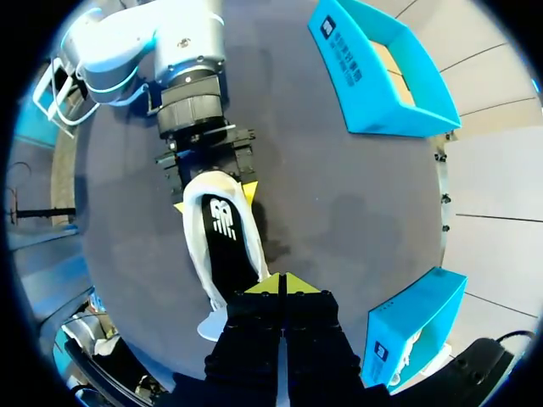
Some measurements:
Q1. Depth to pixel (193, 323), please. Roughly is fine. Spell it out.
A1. Two hundred sixty-four millimetres.

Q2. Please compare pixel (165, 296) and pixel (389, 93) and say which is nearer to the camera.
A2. Pixel (389, 93).

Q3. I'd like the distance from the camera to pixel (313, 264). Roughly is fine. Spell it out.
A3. Three hundred eight millimetres.

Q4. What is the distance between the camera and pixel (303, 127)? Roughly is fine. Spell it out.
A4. Two hundred ninety-six millimetres.

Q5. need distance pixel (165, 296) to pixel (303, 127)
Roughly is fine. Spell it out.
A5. Four hundred five millimetres.

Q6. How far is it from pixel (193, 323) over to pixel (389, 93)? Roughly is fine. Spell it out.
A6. Five hundred eighteen millimetres.

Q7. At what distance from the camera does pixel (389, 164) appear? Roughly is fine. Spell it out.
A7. Three hundred thirty-nine millimetres.

